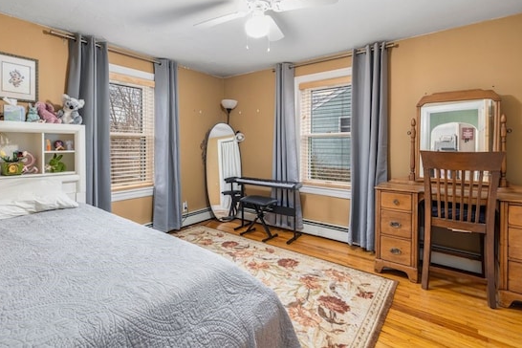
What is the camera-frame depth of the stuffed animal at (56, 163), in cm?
253.5
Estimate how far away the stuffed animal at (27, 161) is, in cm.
239.3
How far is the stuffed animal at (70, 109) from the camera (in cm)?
260.0
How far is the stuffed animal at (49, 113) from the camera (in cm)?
248.0
